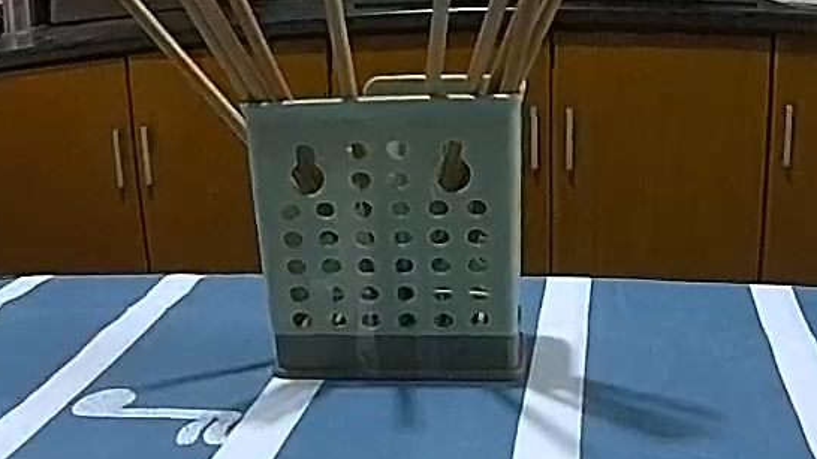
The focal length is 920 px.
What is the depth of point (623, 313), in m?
0.55
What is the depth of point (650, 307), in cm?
56.0
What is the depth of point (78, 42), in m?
1.46
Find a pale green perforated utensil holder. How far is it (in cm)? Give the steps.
Pixel: (388, 208)
Opposite edges: (258, 231), (520, 226)
Apparent size = sqrt((520 - 258)^2 + (231 - 226)^2) = 262 px
Actual size: about 12.9 cm
Distance from the camera = focal length * actual size / apparent size = 920 * 12.9 / 262 = 45.3 cm
